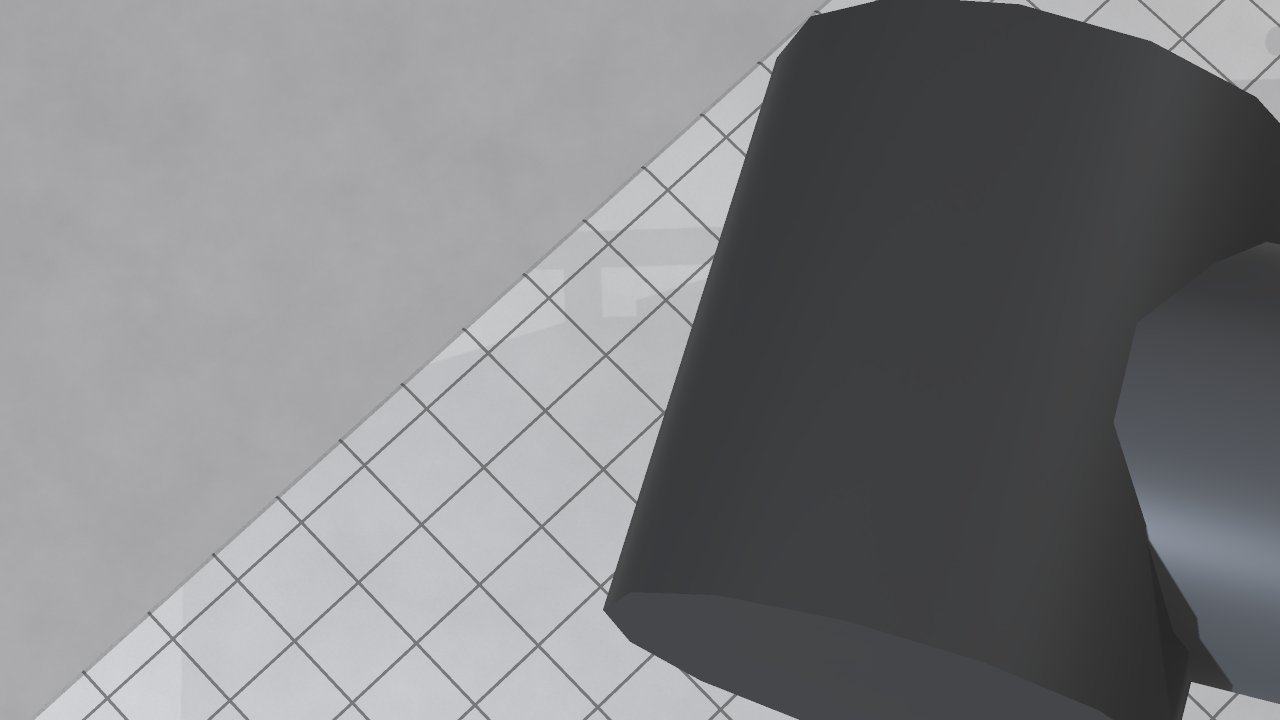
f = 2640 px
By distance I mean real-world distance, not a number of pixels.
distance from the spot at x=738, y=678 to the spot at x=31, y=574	123.2 cm.
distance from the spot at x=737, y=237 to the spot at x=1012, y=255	4.7 cm.
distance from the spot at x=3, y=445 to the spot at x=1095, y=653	132.7 cm.
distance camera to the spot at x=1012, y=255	36.5 cm.
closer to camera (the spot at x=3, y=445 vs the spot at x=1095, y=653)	The spot at x=1095, y=653.
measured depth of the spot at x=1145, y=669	36.3 cm.
